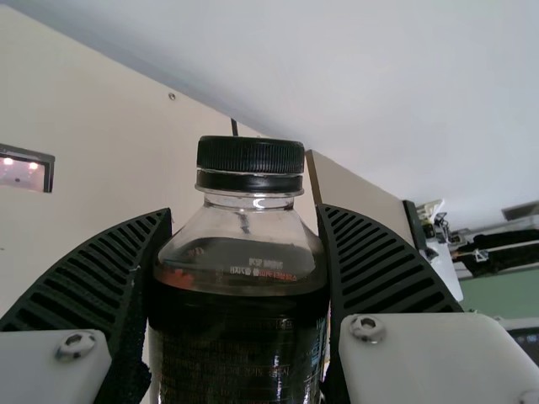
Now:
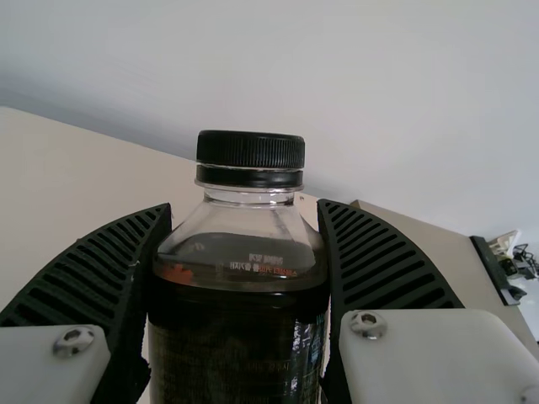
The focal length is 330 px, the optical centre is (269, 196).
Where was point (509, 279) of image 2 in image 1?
[427, 241]
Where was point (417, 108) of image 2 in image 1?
[392, 61]
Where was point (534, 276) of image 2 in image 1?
[445, 241]
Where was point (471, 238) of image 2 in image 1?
[403, 202]
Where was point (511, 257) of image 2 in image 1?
[432, 222]
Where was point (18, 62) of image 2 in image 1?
out of view
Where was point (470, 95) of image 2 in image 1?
[445, 58]
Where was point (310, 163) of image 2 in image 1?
[272, 103]
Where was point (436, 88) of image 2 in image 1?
[416, 43]
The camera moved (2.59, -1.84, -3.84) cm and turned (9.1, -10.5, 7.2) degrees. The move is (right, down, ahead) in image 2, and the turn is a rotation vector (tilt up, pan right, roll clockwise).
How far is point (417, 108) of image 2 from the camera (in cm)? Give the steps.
Match in image 1: (392, 61)
Lens distortion: small
Corrected for the turn = (392, 61) rotated by (-9.1, 10.5, -7.2) degrees = (441, 92)
Disparity in x = 441 - 417 = 24 px
Pixels from centre = 441 - 269 = 172 px
Depth = (focal length · move right - pixels from centre · move ahead) / disparity = (330 · 2.59 - 172 · (-3.84)) / 24 = (854.7 - (-660.48)) / 24 = 1515.18 / 24 = 63.1 cm
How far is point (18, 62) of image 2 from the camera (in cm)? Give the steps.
Match in image 1: out of view, so can't triangulate
Estimated depth ≈ 49.8 cm
